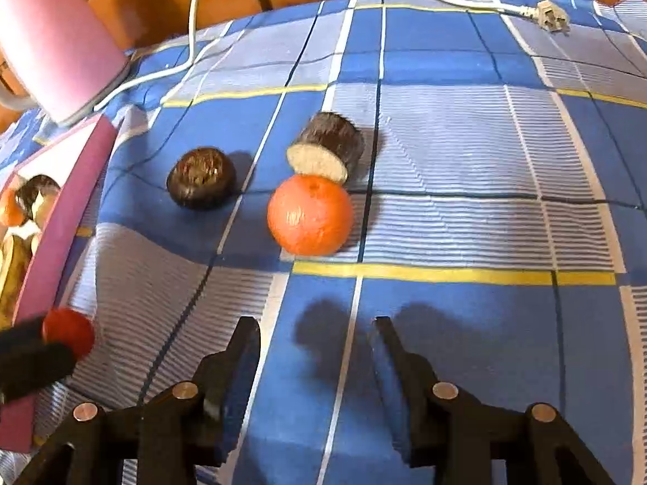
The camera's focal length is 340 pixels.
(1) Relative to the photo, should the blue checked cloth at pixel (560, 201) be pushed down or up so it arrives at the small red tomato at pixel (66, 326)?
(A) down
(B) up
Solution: A
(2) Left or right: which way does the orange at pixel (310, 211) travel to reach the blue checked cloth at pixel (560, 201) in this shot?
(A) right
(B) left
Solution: A
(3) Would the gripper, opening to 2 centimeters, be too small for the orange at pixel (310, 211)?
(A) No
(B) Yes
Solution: B
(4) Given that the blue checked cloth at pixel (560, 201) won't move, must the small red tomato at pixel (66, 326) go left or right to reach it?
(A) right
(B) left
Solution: A
